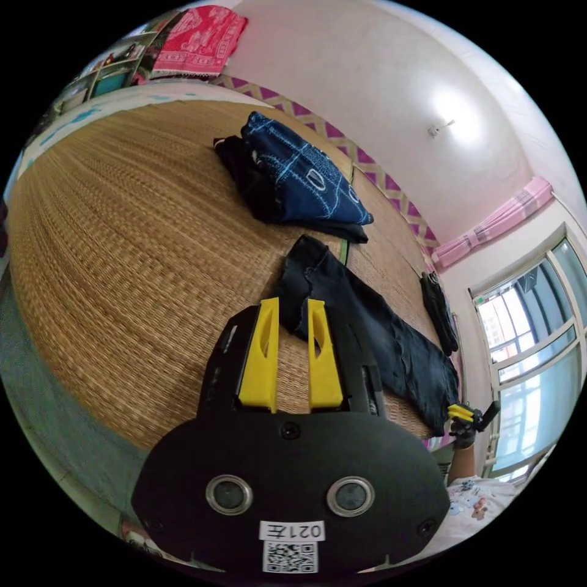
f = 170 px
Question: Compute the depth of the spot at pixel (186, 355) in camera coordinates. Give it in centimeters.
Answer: Roughly 15.2 cm from the viewpoint.

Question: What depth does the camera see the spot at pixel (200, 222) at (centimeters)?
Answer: That's 21.2 cm.

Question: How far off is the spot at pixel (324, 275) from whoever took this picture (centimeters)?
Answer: Depth: 30.7 cm.

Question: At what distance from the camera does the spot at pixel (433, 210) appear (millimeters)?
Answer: Maybe 1447 mm.

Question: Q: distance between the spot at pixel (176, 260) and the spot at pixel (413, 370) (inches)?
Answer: 22.9 in or so.

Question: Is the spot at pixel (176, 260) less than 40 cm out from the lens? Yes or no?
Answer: yes

